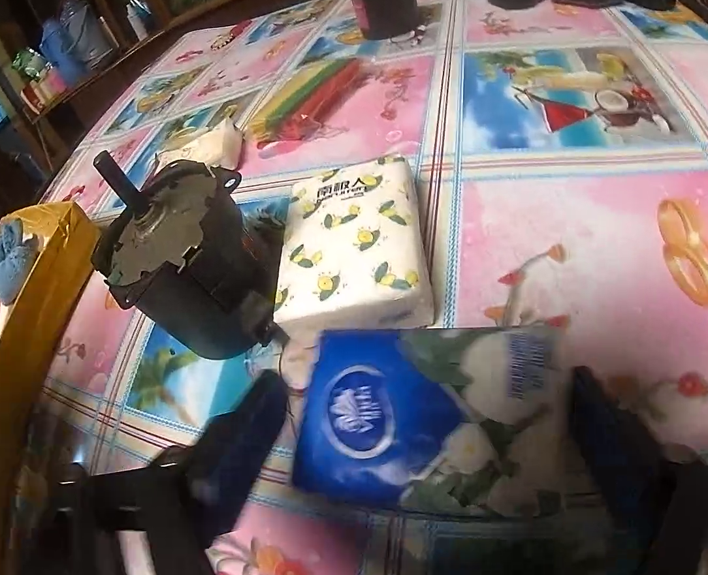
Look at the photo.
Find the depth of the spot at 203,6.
43.3 in
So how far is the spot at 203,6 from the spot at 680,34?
56.9 in
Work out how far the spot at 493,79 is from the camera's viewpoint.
8.7 in
